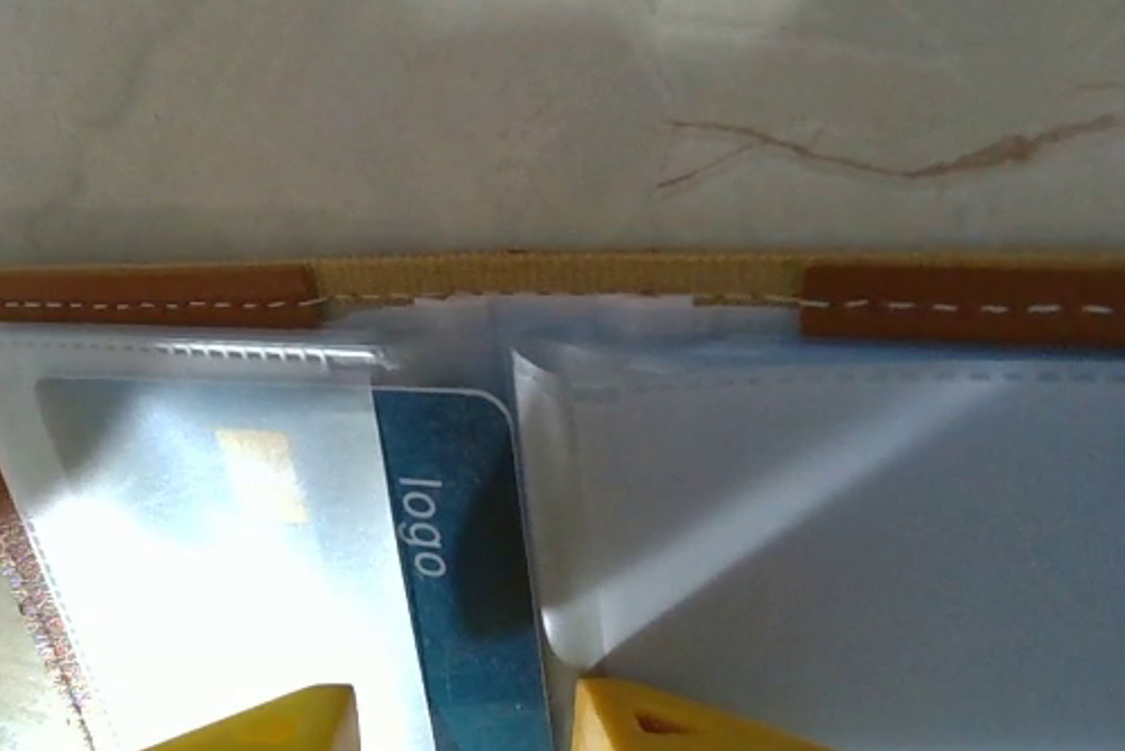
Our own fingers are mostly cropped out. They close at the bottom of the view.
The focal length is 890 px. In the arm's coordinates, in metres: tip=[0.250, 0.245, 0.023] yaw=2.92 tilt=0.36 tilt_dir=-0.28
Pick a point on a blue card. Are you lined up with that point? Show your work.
Blue card: pixel (461, 576)
Where the gripper would land: (477, 704)
Error right in the image ≈ -0.002 m
Error up in the image ≈ 0.017 m
Image right, in the arm's axes = (cos(yaw), sin(yaw)) = (cos(2.92), sin(2.92)) = (-0.976, 0.220)
Image up, in the arm's axes = (-sin(yaw), cos(yaw)) = (-0.220, -0.976)
Move = error right · image right + error up · image up = -0.002 · (-0.976, 0.220) + 0.017 · (-0.220, -0.976) = (-0.002, -0.017) m
Goal = tip + move = (0.250, 0.245) + (-0.002, -0.017) = (0.248, 0.228) m
Distance to move = √((-0.002)² + (-0.017)²) = 0.017 m
Lined up (within 0.02 m)? 0.017 < 0.02, so yes
